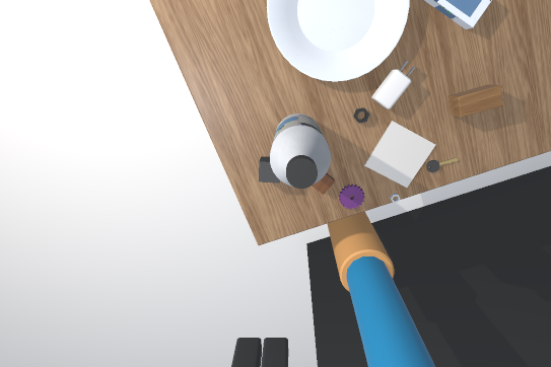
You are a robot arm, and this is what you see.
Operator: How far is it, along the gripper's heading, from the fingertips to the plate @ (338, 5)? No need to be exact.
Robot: Roughly 39 cm.
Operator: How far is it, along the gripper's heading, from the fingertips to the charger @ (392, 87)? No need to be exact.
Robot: Roughly 37 cm.
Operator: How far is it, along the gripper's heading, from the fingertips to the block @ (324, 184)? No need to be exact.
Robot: Roughly 38 cm.
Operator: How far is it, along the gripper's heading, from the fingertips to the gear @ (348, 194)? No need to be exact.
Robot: Roughly 39 cm.
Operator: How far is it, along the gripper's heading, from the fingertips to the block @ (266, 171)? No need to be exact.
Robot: Roughly 37 cm.
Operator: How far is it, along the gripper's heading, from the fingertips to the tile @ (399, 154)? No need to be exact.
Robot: Roughly 39 cm.
